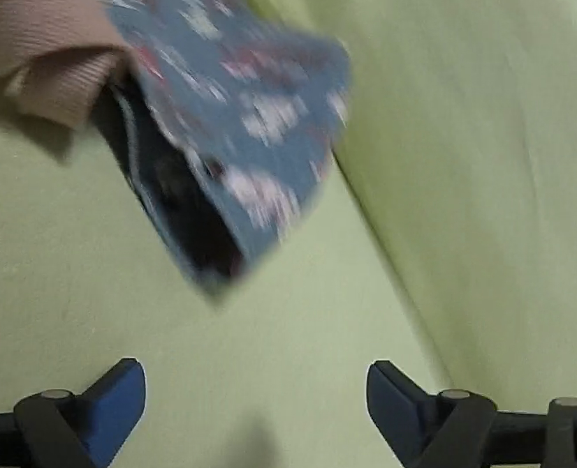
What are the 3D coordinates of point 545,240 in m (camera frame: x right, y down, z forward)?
(0.304, 0.008, 0.558)

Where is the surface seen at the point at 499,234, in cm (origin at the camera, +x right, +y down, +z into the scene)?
(25.1, 0.0, 58.0)

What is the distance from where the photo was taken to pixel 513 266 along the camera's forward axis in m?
0.574

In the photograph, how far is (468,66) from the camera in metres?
0.584

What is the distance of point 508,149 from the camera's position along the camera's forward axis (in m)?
0.570

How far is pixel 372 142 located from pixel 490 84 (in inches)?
6.56

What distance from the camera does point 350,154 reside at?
0.653 meters

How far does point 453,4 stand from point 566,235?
317 mm

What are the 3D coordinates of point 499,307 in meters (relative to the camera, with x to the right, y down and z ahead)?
(0.256, 0.088, 0.583)

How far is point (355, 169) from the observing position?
651 mm

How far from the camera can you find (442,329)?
610 millimetres

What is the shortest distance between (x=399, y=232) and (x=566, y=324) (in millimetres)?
240

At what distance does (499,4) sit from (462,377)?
0.468 metres

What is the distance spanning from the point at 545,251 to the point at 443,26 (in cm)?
30.2

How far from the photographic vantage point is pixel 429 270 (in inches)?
24.28

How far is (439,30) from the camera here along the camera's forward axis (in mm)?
596

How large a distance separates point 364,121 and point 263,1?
0.783 ft

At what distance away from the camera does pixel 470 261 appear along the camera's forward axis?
0.597 meters
